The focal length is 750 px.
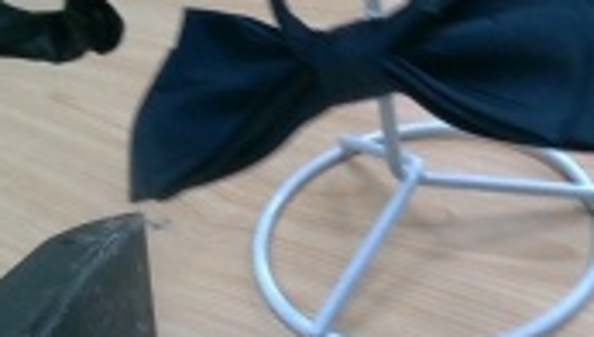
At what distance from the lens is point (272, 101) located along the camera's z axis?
17.2cm

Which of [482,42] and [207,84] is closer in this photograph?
[482,42]

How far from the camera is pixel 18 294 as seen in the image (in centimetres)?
7.8

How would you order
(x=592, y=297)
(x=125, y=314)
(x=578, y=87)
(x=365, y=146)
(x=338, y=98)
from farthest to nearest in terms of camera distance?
(x=365, y=146)
(x=592, y=297)
(x=338, y=98)
(x=578, y=87)
(x=125, y=314)

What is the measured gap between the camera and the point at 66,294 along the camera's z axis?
7.8 centimetres

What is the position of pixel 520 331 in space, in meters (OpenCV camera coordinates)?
(0.072, 0.052, 0.230)

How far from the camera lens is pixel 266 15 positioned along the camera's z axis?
477 mm

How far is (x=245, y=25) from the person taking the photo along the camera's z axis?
180 millimetres

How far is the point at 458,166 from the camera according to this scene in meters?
0.314

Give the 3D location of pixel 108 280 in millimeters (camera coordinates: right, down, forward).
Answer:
(-21, 13, 87)

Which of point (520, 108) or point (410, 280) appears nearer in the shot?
point (520, 108)

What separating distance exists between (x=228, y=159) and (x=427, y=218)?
0.444 ft

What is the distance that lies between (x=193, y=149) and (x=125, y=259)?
8.7cm

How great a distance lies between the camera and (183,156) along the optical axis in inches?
6.97

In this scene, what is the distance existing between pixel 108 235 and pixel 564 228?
0.218 m

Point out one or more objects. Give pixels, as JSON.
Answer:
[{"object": "bow tie", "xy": [386, 63]}]

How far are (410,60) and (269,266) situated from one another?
143 millimetres

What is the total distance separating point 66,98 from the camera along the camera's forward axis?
1.427ft
